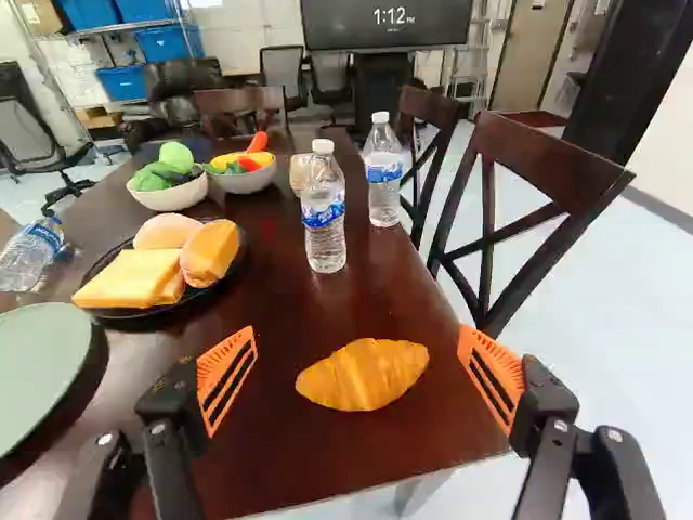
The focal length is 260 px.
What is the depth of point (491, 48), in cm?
372.4
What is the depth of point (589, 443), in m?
0.101
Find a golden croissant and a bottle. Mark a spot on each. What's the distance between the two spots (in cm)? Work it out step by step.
Golden croissant: pixel (364, 376), depth ≈ 25.2 cm
Bottle: pixel (323, 189), depth ≈ 34.5 cm
Difference across the image ≈ 21.7 cm
Depth difference = 34.5 − 25.2 = 9.3 cm
Total distance = √(difference across the image² + depth difference²) = √(21.7² + 9.3²) = 23.6 cm
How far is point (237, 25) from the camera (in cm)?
257.6
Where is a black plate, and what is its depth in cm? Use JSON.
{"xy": [114, 314], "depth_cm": 35.3}
